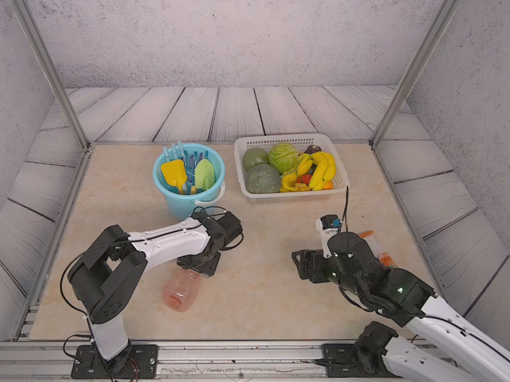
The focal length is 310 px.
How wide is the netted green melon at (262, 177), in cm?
11.0
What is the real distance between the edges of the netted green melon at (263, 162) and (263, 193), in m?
0.10
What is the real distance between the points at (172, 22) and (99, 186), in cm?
61.2
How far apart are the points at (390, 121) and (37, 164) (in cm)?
124.0
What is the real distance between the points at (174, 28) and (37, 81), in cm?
46.2
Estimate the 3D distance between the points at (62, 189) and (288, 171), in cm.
80.1
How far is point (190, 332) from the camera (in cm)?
79.5
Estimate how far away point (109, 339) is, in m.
0.59
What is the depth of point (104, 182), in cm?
112.7
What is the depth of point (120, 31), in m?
0.93
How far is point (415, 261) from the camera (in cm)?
91.8
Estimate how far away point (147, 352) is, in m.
0.76
